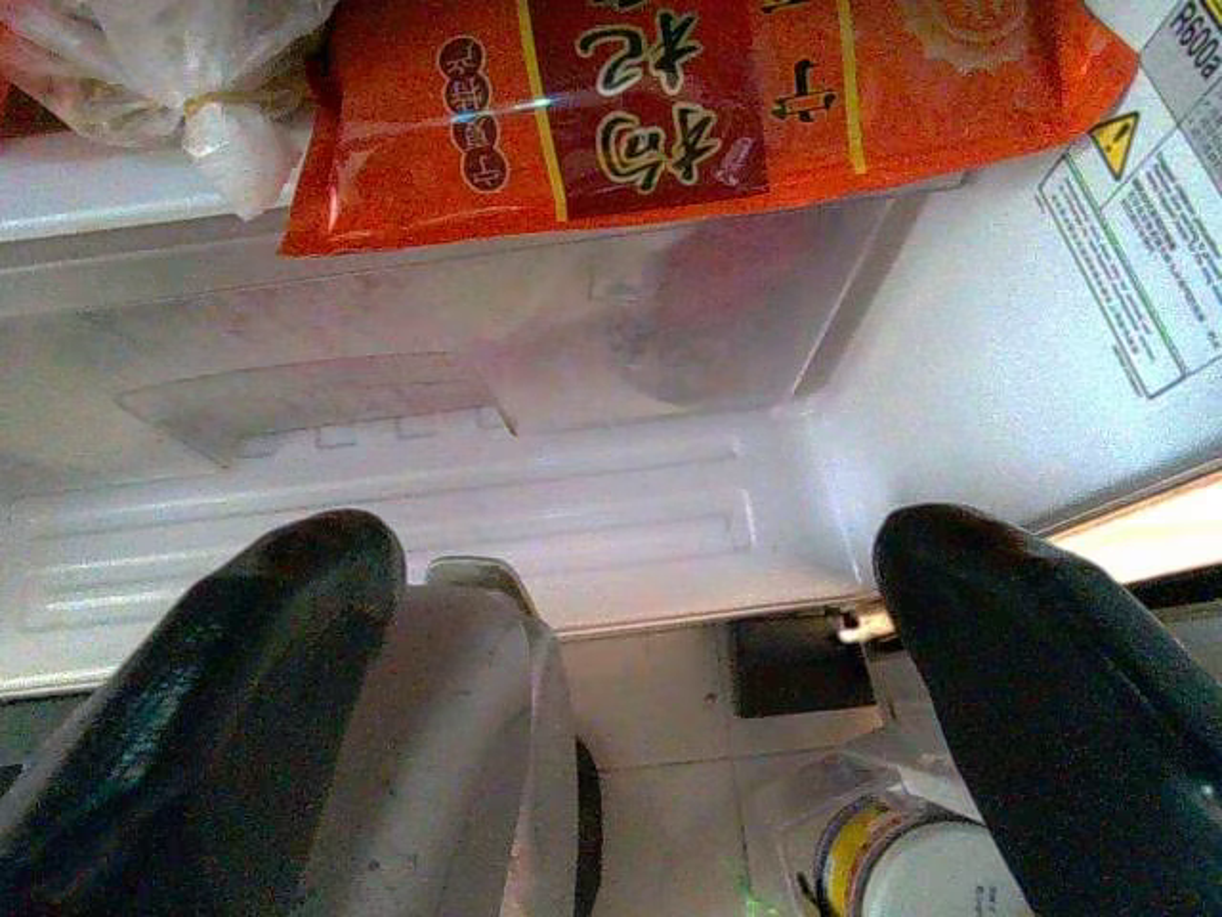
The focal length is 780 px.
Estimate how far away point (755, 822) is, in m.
0.535
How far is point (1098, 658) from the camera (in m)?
0.064
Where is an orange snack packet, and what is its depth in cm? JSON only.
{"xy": [631, 96], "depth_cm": 18.6}
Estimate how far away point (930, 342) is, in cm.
31.5
